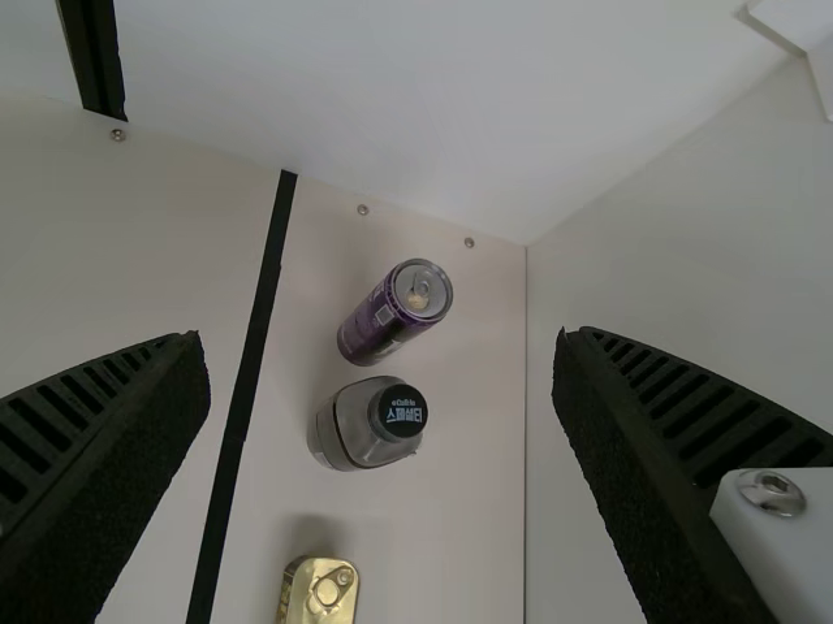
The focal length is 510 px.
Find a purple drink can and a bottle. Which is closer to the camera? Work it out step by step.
Purple drink can: at (409, 302), depth ≈ 40.2 cm
Bottle: at (368, 425), depth ≈ 35.9 cm
Compare the depths: 35.9 < 40.2
Closer to the camera: bottle
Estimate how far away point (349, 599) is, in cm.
40.8
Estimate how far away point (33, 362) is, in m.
0.411
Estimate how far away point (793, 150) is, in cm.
36.6
